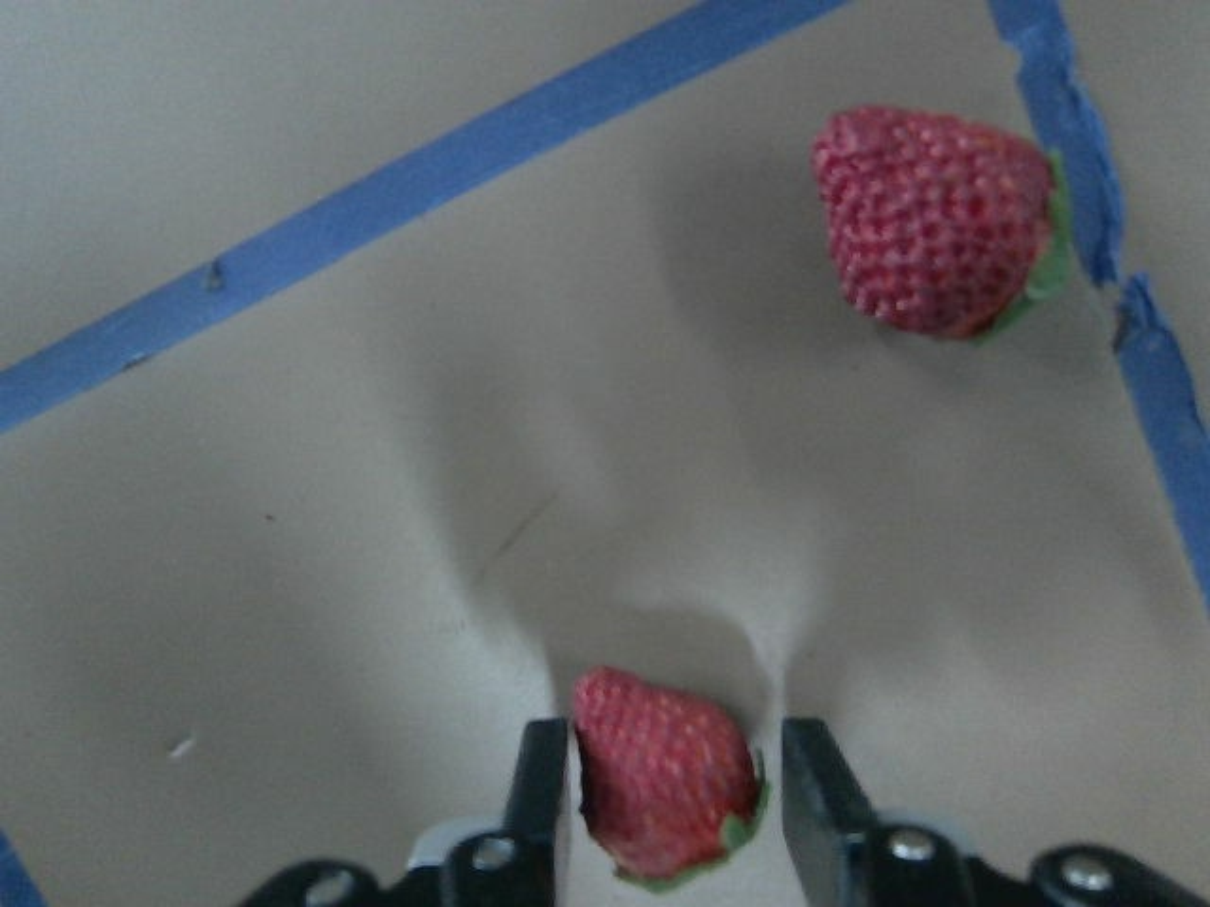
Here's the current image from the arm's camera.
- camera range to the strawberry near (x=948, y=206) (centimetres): 11.5
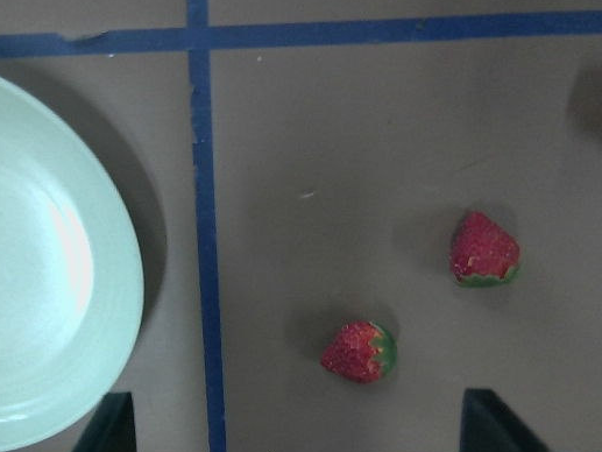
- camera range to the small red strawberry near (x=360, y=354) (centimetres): 26.7
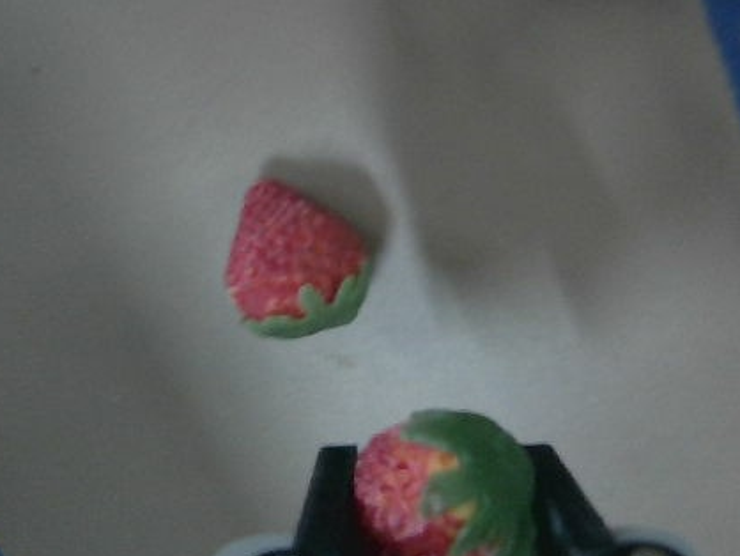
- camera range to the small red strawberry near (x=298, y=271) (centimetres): 17.1
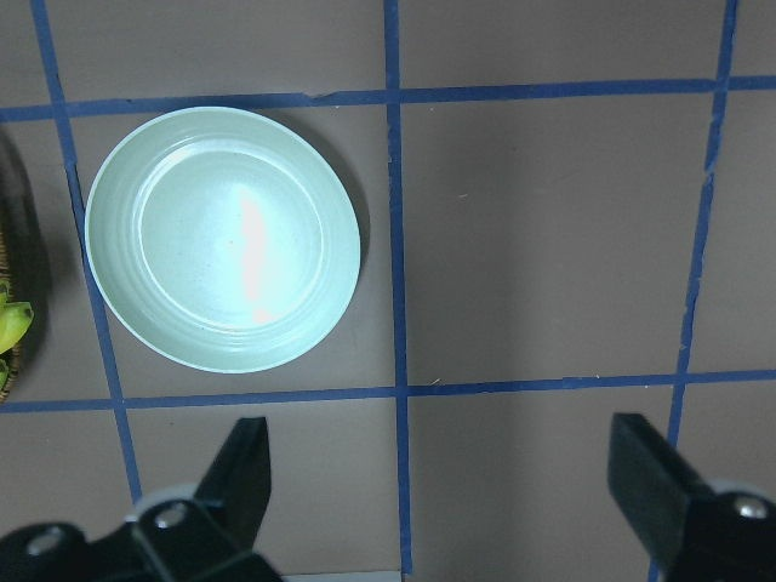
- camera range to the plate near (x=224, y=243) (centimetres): 43.4
